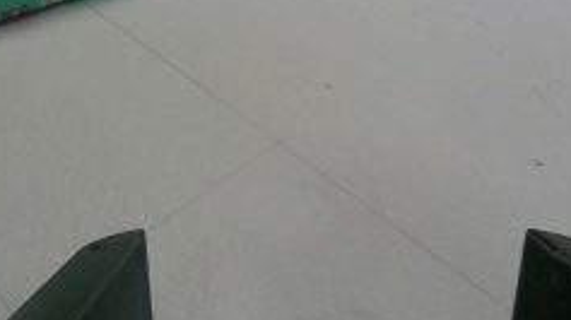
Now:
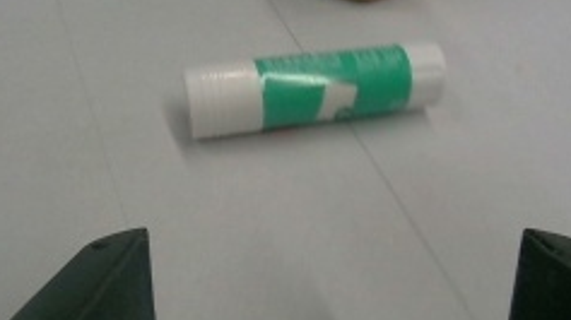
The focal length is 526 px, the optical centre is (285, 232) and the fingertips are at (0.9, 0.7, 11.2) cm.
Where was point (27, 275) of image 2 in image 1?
out of view
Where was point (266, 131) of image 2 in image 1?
[1, 22]
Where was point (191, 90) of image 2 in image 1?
out of view
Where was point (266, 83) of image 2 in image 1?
out of view
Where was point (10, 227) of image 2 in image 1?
out of view
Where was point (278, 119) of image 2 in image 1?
[4, 4]
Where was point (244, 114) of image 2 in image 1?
out of view
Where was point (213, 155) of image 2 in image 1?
out of view
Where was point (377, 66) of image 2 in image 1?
out of view
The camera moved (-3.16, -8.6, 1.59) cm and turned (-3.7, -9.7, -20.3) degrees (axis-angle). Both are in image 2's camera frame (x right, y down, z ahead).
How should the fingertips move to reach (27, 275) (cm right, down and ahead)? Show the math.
Match in image 1: out of view, so can't triangulate
Depth ≈ 16.3 cm
Right of the camera = (x - centre x) × depth / focal length = (27 - 285) × 16.3 / 526 = -8.0 cm
Down from the camera = (y - centre y) × depth / focal length = (275 - 232) × 16.3 / 526 = 1.3 cm
From the fingertips = (right, down, depth) - fingertips = (-8.0, 1.3, 16.3) - (0.9, 0.7, 11.2) = (-8.9, 0.6, 5.1) cm
Between the fingers? no
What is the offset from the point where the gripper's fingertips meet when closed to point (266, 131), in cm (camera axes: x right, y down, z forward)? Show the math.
Match in image 1: (1, 22)
Lens distortion: small
Corrected for the turn = (1, 22) rotated by (3.7, 9.7, 20.3) degrees = (189, -73)
Shift in y = -73 - 131 = -204 px
Pixels from centre = -73 - 232 = -305 px
Depth = (focal length × move down - pixels from centre × move ahead) / shift = (526 × (-8.6) - (-305) × 1.59) / (-204) = (-4523.6 - (-484.95)) / (-204) = -4038.65 / (-204) = 19.8 cm
Right of the camera = (x - centre x) × depth / focal length = (266 - 285) × 19.8 / 526 = -0.7 cm
Down from the camera = (y - centre y) × depth / focal length = (131 - 232) × 19.8 / 526 = -3.8 cm
From the fingertips = (right, down, depth) - fingertips = (-0.7, -3.8, 19.8) - (0.9, 0.7, 11.2) = (-1.6, -4.5, 8.6) cm
Between the fingers? no
